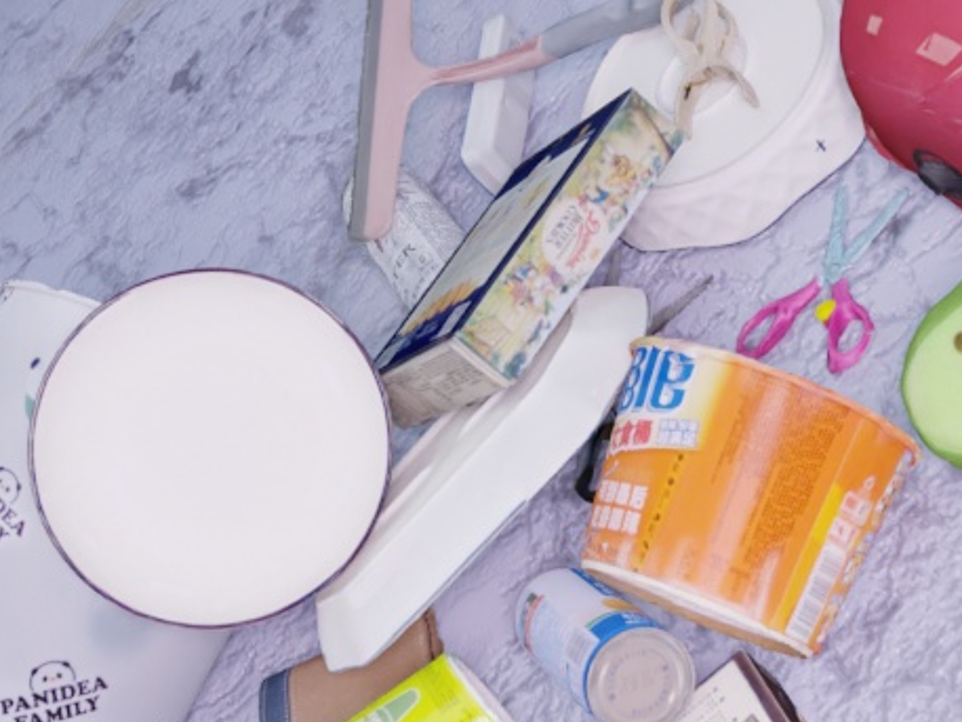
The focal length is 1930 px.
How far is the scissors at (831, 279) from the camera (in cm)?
105.3
